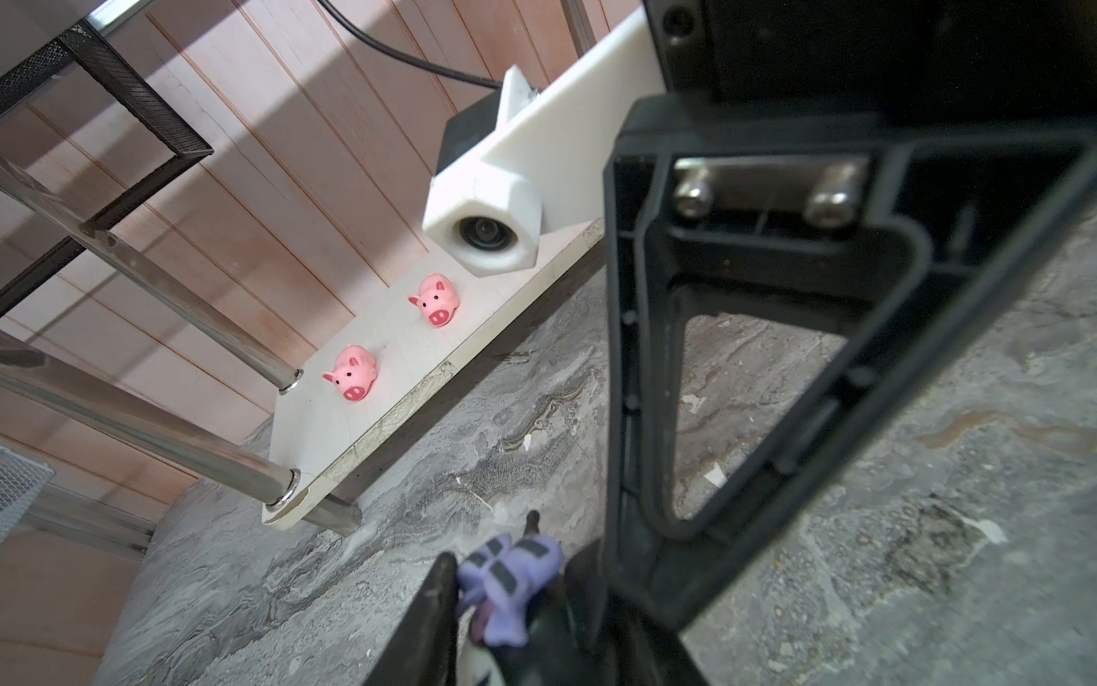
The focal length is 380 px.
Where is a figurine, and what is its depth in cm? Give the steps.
Position in the image: (356, 365)
Endpoints: (338, 357), (370, 388)
Apparent span = √((370 - 338)² + (388 - 357)²) = 45 px
True span ≈ 3.4 cm
Distance from the camera = focal length · true span / apparent span = 380 · 3.4 / 45 = 28.7 cm
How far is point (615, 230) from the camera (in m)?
0.069
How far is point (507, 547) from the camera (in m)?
0.085
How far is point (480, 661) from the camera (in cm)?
6.3
